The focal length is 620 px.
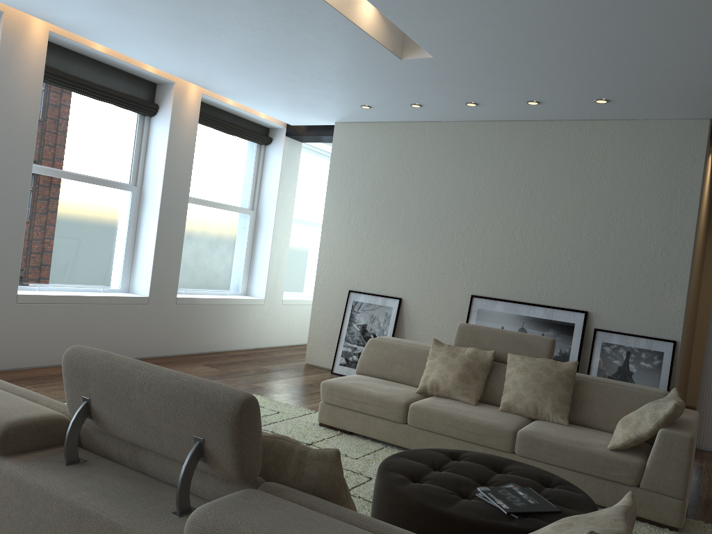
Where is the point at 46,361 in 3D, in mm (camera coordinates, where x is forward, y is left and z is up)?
(5722, 2868, -881)

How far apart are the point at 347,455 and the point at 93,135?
167 inches

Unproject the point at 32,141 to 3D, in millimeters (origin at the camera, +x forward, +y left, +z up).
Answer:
(5371, 2819, 1093)

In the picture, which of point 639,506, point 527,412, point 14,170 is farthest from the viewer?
point 14,170

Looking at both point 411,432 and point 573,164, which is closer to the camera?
point 411,432

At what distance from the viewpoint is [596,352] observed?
19.1 ft

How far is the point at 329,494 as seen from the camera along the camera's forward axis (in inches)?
68.0

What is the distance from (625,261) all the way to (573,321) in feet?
2.41

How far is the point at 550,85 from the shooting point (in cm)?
514

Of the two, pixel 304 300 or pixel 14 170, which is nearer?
pixel 14 170

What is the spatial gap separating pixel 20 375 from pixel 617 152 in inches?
228

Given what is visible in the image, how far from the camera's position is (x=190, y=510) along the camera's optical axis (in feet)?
5.63

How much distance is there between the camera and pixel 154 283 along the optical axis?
6697 mm

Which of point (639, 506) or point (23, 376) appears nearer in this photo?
point (639, 506)

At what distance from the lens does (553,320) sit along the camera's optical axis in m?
6.06

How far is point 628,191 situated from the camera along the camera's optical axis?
5814 mm

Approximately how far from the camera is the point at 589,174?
6.01m

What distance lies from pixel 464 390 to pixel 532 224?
7.75 feet

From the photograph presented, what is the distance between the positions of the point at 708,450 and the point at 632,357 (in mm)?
1140

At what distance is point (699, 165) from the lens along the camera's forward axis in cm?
553

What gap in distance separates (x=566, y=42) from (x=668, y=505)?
3.00m

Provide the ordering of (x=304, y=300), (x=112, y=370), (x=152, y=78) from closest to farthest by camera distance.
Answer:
(x=112, y=370) < (x=152, y=78) < (x=304, y=300)

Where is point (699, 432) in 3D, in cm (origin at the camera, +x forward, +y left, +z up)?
(576, -321, -154)
